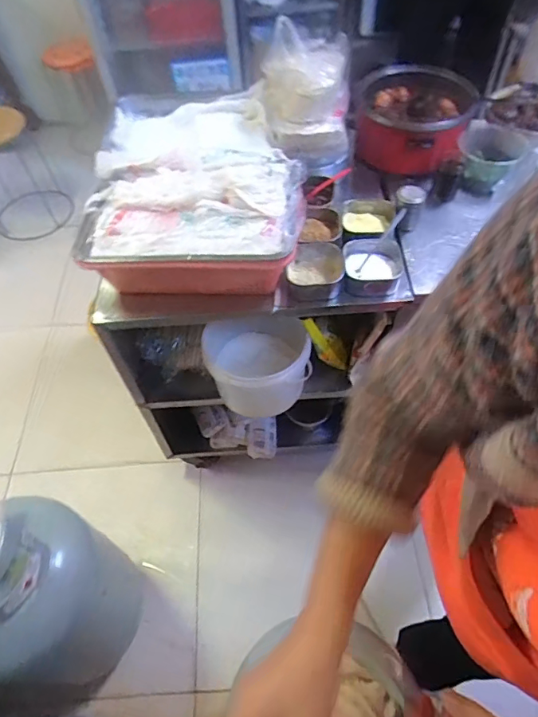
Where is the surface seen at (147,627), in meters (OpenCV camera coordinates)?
(-0.310, 0.684, 1.224)

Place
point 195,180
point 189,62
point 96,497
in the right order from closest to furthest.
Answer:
point 195,180
point 96,497
point 189,62

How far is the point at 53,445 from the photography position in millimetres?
1482

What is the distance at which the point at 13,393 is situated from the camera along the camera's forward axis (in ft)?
4.871

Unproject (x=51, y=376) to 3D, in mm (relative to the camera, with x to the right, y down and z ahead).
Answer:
(-670, 55, 1480)

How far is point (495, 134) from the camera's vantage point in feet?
3.355

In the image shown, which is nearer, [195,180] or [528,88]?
[195,180]

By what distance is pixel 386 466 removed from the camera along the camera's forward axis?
0.396 metres

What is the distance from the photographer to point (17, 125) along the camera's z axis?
1.992 m

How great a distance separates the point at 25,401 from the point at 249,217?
41.55 inches

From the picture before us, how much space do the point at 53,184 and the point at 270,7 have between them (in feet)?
3.986

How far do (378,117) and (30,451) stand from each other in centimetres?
133.1

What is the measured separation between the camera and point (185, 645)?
1.214 meters

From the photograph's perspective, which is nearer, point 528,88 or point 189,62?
point 528,88

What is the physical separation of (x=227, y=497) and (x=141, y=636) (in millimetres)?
412

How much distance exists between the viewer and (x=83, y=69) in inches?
91.26

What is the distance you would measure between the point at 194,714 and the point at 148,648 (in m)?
0.184

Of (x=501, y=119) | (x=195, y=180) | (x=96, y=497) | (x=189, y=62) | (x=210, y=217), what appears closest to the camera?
(x=210, y=217)

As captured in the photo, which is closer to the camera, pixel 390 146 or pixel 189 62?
pixel 390 146

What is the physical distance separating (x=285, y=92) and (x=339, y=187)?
0.237m

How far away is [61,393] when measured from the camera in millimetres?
1486

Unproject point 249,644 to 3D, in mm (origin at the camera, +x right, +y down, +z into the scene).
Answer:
(-50, 726, 1220)

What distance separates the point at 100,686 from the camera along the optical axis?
1159 millimetres
